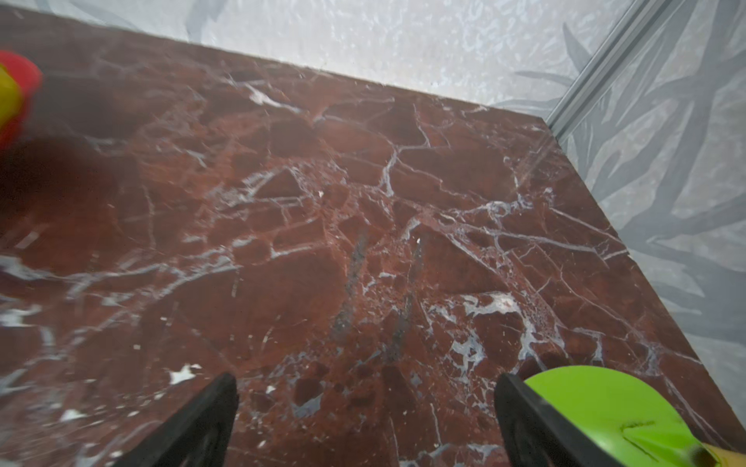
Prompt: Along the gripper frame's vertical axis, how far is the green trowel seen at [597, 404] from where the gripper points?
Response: 0.082 m down

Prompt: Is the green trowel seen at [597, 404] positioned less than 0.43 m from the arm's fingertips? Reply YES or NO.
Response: YES

